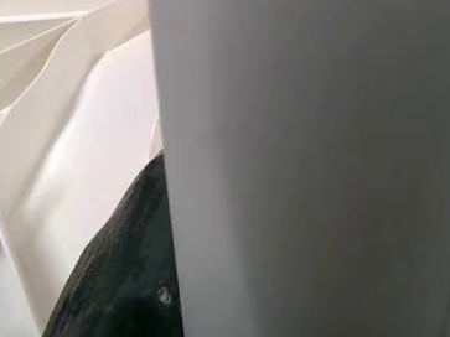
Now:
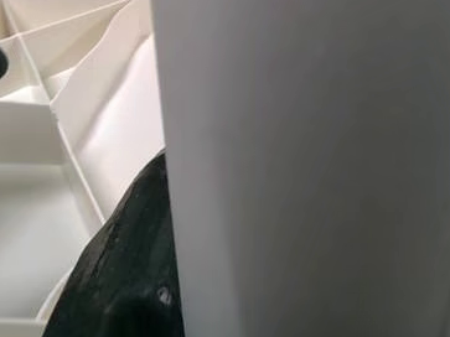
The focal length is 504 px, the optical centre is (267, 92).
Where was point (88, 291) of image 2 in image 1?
on the gripper
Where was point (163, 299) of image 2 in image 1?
on the gripper
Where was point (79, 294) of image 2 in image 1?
on the gripper
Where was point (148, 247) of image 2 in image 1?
on the gripper
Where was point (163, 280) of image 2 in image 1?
on the gripper
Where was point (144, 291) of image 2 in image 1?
on the gripper
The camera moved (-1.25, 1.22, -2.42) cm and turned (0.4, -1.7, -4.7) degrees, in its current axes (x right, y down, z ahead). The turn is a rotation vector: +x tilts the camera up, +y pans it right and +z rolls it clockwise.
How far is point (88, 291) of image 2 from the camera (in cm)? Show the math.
Match in image 1: it moves with the camera, so can't triangulate
Estimated depth ~ 5.7 cm
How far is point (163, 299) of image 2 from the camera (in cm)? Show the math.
Match in image 1: it moves with the camera, so can't triangulate
Estimated depth ~ 5.7 cm
